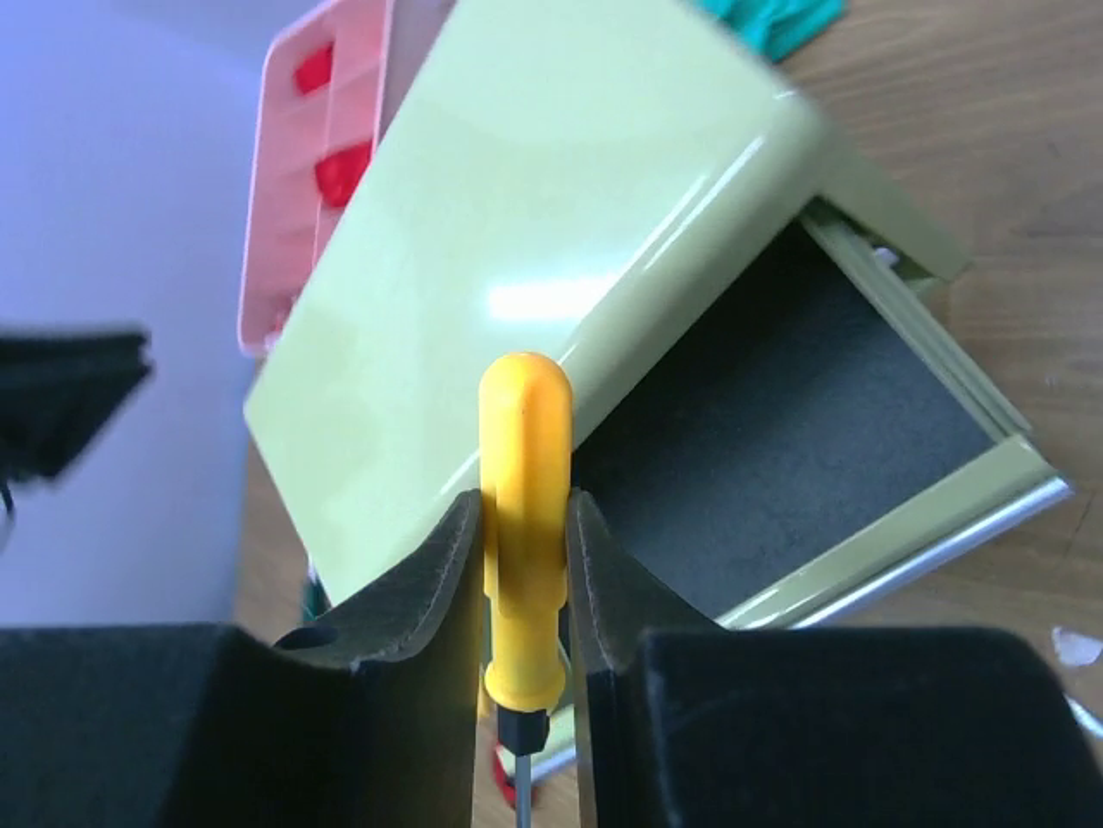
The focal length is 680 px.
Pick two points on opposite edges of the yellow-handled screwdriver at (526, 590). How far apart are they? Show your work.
Actual size ≈ 1.1 cm
Opposite edges: (485, 590), (566, 590)
Apparent size = 566 − 485 = 81 px
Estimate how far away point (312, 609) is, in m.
0.68
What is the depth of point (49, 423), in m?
0.38
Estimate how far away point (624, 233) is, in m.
0.21
